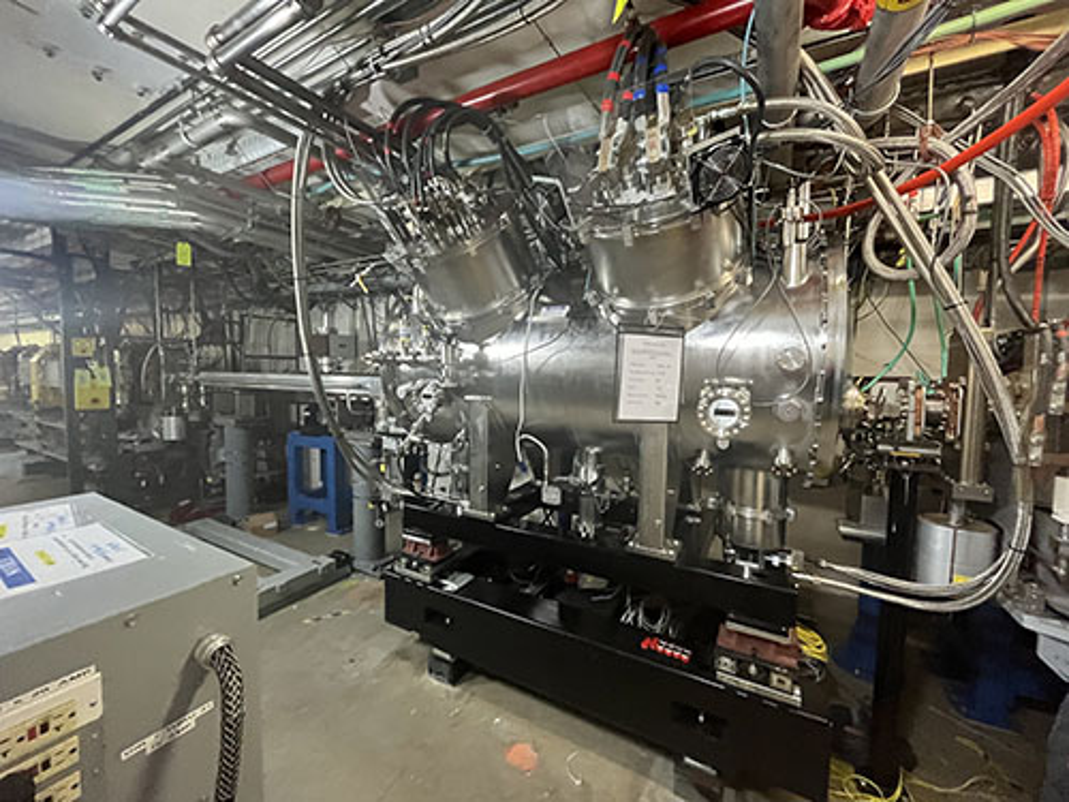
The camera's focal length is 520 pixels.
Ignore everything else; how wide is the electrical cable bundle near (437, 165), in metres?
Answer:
0.39 m
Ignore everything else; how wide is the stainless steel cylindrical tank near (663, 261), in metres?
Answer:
0.47 m
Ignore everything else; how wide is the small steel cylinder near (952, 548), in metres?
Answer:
0.28 m
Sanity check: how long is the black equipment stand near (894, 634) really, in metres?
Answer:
1.11 m
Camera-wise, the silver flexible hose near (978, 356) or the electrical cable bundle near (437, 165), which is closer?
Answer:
the silver flexible hose
